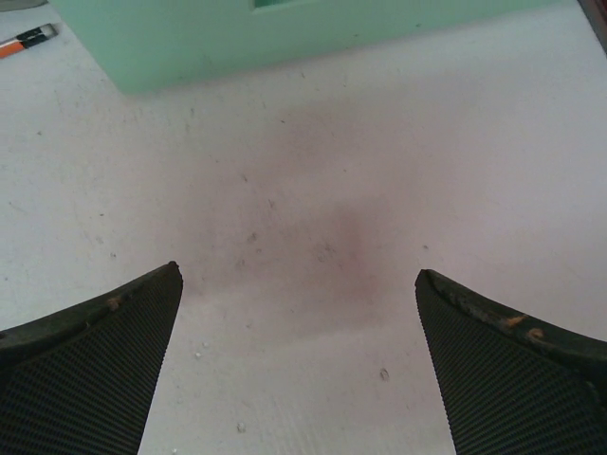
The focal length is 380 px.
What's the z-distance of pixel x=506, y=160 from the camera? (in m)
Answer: about 0.225 meters
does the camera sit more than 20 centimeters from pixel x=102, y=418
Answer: no
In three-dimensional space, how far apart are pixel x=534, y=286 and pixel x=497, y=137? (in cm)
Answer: about 9.1 centimeters
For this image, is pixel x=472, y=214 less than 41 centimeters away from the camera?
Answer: yes
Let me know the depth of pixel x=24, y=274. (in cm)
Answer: about 19.6 centimeters
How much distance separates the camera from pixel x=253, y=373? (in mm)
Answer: about 193 millimeters
